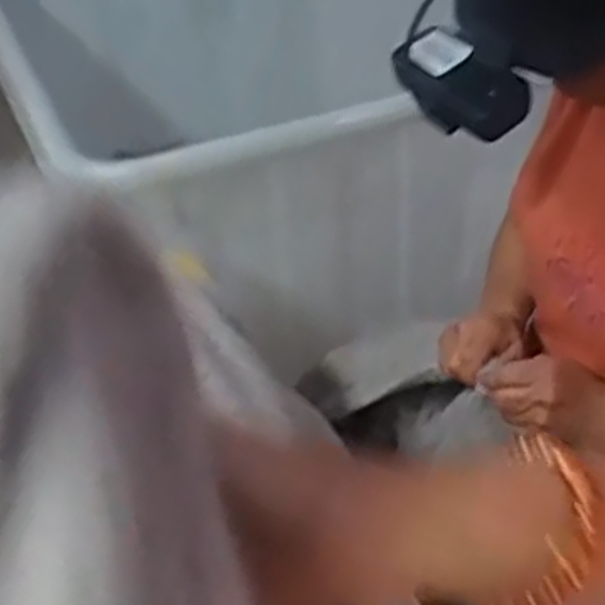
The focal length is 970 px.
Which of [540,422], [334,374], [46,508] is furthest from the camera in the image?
[334,374]

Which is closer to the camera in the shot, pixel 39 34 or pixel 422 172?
pixel 422 172

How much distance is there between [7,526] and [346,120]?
3.374 feet

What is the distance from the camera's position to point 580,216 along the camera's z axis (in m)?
0.92

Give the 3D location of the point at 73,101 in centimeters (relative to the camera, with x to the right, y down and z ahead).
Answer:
(-40.3, -35.5, 182.5)

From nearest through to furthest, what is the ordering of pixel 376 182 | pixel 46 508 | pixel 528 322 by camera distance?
pixel 46 508 < pixel 528 322 < pixel 376 182

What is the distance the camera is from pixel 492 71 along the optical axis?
2.073 feet

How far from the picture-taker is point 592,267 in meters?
0.84

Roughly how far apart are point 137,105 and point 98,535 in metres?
1.72

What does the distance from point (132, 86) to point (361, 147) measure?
0.75 m

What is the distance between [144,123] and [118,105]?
5.3cm

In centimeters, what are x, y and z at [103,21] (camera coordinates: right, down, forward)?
(-33.1, -47.4, 173.2)

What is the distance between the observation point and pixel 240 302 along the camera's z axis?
1.28 metres

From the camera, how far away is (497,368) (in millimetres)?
818

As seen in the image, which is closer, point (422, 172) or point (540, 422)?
point (540, 422)

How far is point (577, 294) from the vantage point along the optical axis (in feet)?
2.83

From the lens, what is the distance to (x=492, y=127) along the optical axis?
63.3 centimetres

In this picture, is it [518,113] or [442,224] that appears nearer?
[518,113]

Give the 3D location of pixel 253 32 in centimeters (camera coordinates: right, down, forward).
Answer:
(-7.9, -45.9, 171.3)

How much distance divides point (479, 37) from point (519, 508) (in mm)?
447

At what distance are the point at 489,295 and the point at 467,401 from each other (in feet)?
0.40

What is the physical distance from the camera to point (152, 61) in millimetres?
1770

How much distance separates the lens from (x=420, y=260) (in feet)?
4.26
